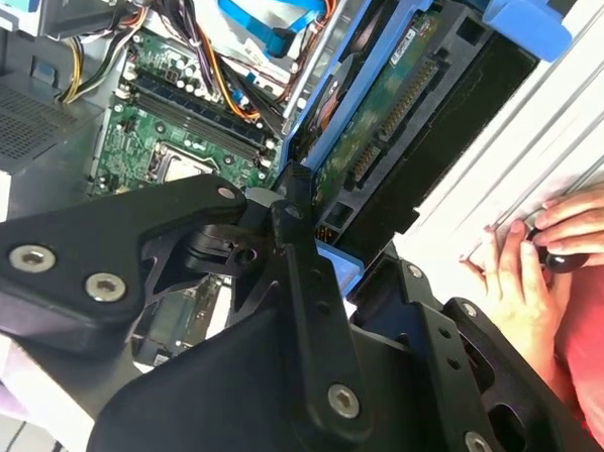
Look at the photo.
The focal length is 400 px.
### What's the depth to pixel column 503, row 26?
8.9 centimeters.

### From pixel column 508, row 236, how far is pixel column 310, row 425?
48.4 centimeters.

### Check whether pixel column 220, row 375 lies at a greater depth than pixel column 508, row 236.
No.

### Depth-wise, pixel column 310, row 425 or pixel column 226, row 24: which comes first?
Pixel column 310, row 425.

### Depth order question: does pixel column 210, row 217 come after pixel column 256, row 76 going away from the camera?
No.

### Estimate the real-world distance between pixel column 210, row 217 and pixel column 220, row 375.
4.7 centimeters.

